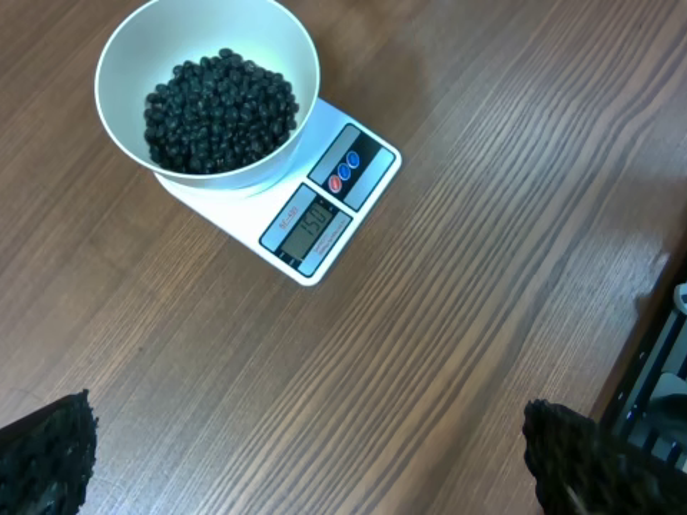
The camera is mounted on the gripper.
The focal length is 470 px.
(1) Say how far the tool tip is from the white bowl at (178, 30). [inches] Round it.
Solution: around 15in
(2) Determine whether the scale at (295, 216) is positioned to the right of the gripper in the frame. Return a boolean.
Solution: false
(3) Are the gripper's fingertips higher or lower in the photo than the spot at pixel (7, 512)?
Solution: higher
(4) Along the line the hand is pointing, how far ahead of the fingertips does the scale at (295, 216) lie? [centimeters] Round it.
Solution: around 31cm
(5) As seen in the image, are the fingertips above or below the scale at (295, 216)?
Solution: below
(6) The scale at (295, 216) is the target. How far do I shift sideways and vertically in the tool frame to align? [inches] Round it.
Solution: left: 1in, then down: 3in
